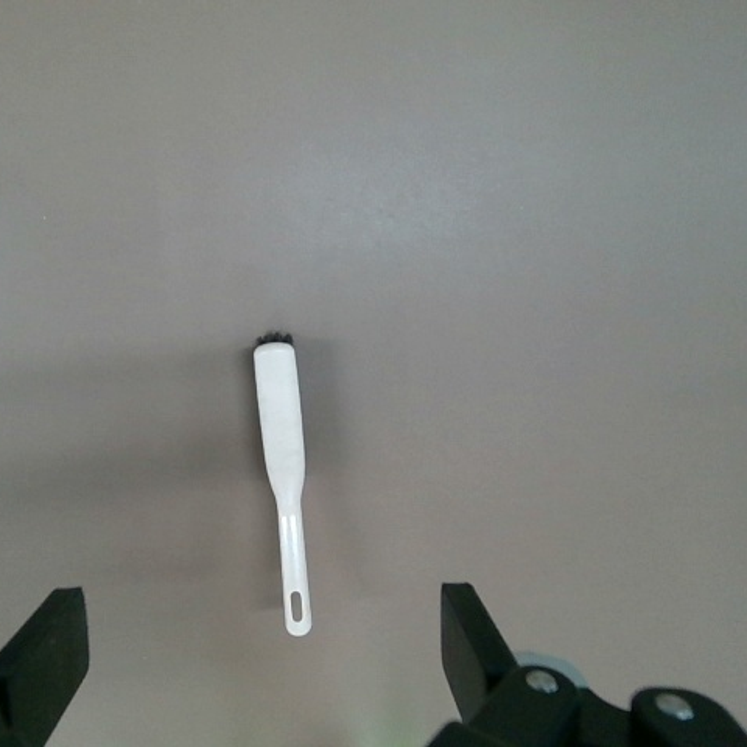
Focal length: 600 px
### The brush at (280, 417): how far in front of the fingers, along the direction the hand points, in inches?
16.2 in ahead.

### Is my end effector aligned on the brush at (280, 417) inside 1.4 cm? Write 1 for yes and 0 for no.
0

